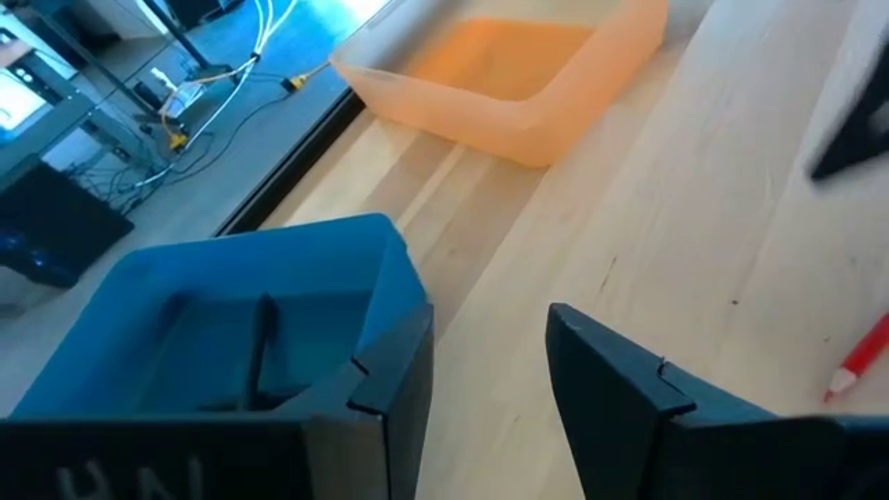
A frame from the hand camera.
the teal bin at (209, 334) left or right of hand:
left
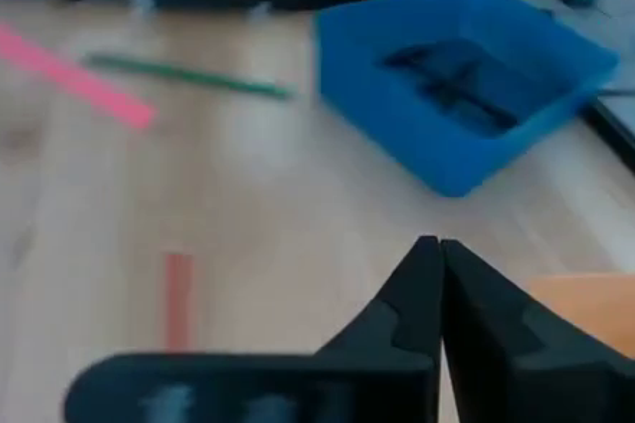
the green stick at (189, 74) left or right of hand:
left
